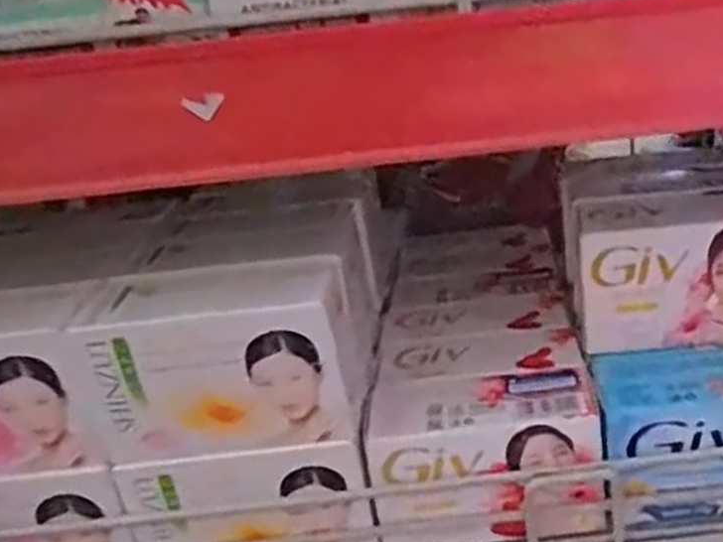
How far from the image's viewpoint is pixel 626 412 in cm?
30.0

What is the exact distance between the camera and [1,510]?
33.0cm

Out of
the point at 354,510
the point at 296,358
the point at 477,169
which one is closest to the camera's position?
the point at 296,358

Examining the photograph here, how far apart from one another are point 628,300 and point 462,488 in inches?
4.01

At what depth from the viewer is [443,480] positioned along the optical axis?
1.031 ft

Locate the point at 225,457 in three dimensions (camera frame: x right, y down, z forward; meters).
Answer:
(-0.049, 0.070, 0.315)

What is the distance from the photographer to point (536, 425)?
30.4 centimetres

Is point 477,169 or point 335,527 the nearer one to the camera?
point 335,527

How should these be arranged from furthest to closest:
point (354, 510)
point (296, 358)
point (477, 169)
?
1. point (477, 169)
2. point (354, 510)
3. point (296, 358)

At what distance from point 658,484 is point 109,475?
213 millimetres

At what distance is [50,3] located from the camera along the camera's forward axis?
0.26 m

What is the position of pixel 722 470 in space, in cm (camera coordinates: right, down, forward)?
(14.4, 8.0, 30.3)

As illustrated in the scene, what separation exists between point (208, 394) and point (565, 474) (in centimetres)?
13.9

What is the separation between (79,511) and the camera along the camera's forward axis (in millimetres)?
331

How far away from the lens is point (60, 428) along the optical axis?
314 mm

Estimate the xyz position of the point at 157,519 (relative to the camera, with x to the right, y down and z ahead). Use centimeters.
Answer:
(-7.6, 9.5, 32.7)

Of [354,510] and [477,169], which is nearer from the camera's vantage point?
[354,510]

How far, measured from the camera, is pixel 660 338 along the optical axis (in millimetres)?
325

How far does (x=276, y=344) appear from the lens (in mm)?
291

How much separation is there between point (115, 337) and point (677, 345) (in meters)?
0.22

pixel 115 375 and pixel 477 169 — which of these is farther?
pixel 477 169

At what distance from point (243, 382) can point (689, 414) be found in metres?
0.17
